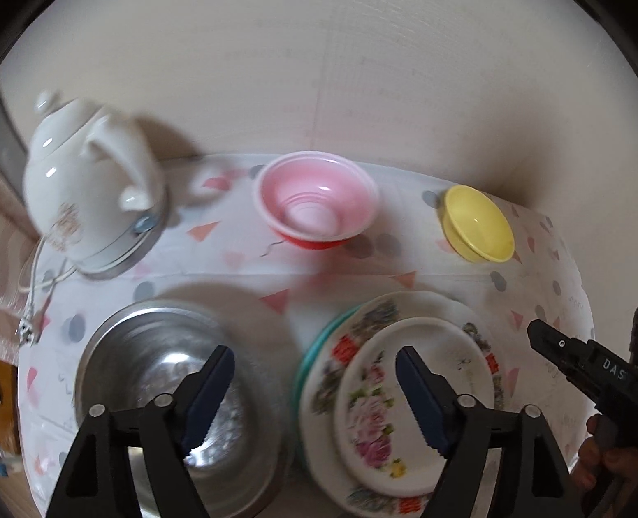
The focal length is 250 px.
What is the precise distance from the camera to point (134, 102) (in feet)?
0.627

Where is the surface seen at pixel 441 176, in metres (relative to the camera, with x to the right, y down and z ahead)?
(0.205, -0.141, 0.370)

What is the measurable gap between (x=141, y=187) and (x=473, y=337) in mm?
295

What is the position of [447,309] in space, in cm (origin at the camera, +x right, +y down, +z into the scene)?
(11.3, 4.2, 19.7)

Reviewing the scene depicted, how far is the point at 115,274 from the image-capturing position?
199 millimetres

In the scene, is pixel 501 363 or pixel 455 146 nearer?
pixel 501 363

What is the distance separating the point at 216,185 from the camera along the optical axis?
271 mm

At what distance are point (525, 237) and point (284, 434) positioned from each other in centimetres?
45.5

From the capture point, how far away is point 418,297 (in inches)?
7.80

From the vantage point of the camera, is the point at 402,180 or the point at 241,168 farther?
the point at 402,180

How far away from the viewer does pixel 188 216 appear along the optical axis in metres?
0.246

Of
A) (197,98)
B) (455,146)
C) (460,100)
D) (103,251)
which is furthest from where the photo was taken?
(455,146)

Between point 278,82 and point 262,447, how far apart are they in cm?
33.1

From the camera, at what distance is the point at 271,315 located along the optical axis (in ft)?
0.682

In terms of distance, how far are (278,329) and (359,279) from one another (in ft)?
0.296

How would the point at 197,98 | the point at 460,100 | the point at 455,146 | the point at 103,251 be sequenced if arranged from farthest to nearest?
the point at 455,146, the point at 460,100, the point at 197,98, the point at 103,251

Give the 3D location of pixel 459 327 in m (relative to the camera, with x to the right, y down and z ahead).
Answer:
(0.125, 0.059, 0.192)

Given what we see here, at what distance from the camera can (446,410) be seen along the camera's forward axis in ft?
0.204

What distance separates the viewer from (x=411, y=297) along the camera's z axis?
0.197m

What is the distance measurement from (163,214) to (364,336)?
0.239 meters

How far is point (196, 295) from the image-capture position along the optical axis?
8.08 inches

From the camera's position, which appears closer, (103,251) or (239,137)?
(103,251)

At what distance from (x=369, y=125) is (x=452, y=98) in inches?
4.80
